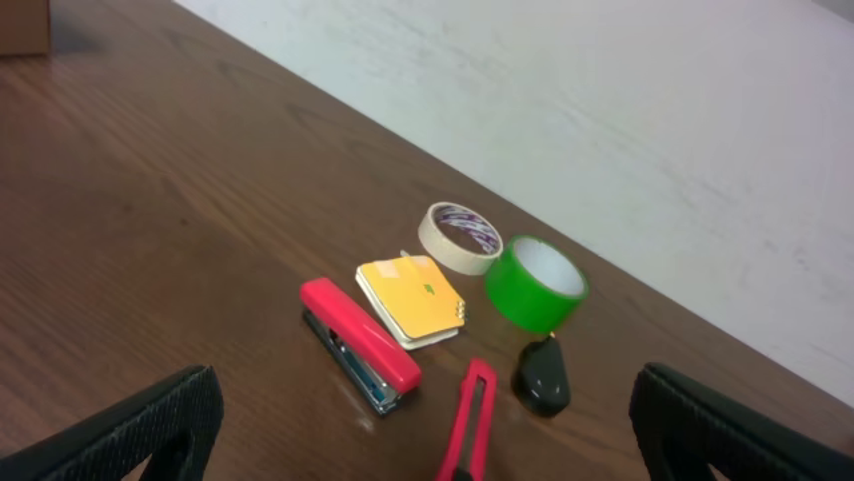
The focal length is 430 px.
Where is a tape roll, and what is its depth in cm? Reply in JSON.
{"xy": [526, 293], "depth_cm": 39.1}
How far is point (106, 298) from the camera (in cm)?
25.6
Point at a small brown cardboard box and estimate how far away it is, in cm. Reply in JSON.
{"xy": [34, 40], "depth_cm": 40.2}
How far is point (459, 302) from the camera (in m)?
0.368
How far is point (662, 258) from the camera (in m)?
0.588
